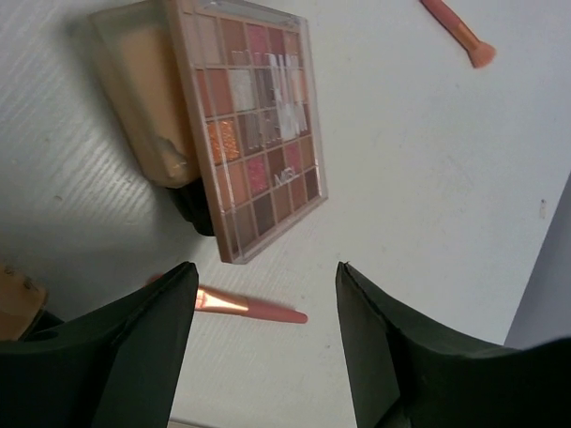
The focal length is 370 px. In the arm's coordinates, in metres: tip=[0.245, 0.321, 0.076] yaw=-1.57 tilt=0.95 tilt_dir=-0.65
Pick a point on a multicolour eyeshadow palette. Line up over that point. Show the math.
Multicolour eyeshadow palette: pixel (257, 122)
Where the gripper would land: (242, 263)
Offset right in the picture ≈ 0.016 m
Offset up in the picture ≈ 0.062 m
Picture right, in the arm's axes = (cos(yaw), sin(yaw)) = (cos(-1.57), sin(-1.57)) = (0.001, -1.000)
Picture up, in the arm's axes = (-sin(yaw), cos(yaw)) = (1.000, 0.001)
Move = offset right * picture right + offset up * picture up = 0.016 * (0.001, -1.000) + 0.062 * (1.000, 0.001) = (0.062, -0.016) m
Target = tip + move = (0.245, 0.321) + (0.062, -0.016) = (0.307, 0.305) m
Length of the move = sqrt(0.062^2 + (-0.016)^2) = 0.064 m
Lined up already (within 0.02 m)? 0.064 >= 0.02, so no
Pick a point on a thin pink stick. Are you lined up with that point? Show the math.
Thin pink stick: pixel (247, 308)
Where the gripper would land: (242, 263)
Offset right in the picture ≈ 0.028 m
Offset up in the picture ≈ -0.039 m
Picture right, in the arm's axes = (cos(yaw), sin(yaw)) = (cos(-1.57), sin(-1.57)) = (0.001, -1.000)
Picture up, in the arm's axes = (-sin(yaw), cos(yaw)) = (1.000, 0.001)
Move = offset right * picture right + offset up * picture up = 0.028 * (0.001, -1.000) + (-0.039) * (1.000, 0.001) = (-0.039, -0.028) m
Target = tip + move = (0.245, 0.321) + (-0.039, -0.028) = (0.206, 0.293) m
Length of the move = sqrt((-0.039)^2 + (-0.028)^2) = 0.048 m
Lined up (within 0.02 m)? 0.048 >= 0.02, so no
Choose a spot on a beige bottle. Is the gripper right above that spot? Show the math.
Beige bottle: pixel (144, 103)
Where the gripper would land: (242, 263)
Offset right in the picture ≈ -0.034 m
Offset up in the picture ≈ 0.065 m
Picture right, in the arm's axes = (cos(yaw), sin(yaw)) = (cos(-1.57), sin(-1.57)) = (0.001, -1.000)
Picture up, in the arm's axes = (-sin(yaw), cos(yaw)) = (1.000, 0.001)
Move = offset right * picture right + offset up * picture up = -0.034 * (0.001, -1.000) + 0.065 * (1.000, 0.001) = (0.065, 0.034) m
Target = tip + move = (0.245, 0.321) + (0.065, 0.034) = (0.310, 0.355) m
Length of the move = sqrt(0.065^2 + 0.034^2) = 0.073 m
Lined up (within 0.02 m)? 0.073 >= 0.02, so no
